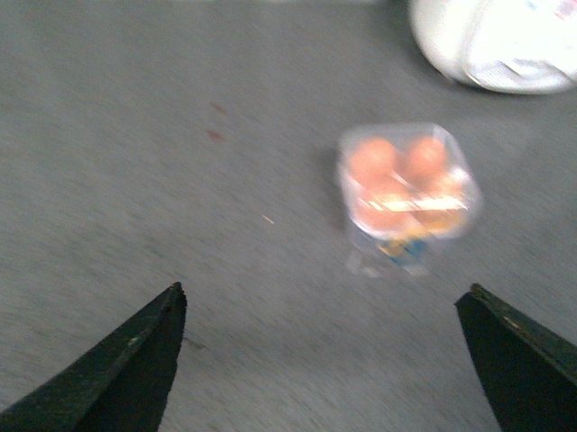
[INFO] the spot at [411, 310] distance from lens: 28.2 cm
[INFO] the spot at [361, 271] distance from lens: 30.2 cm
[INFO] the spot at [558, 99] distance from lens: 46.6 cm
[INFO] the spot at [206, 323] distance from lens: 27.0 cm
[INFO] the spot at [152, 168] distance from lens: 36.3 cm
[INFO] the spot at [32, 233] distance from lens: 31.2 cm
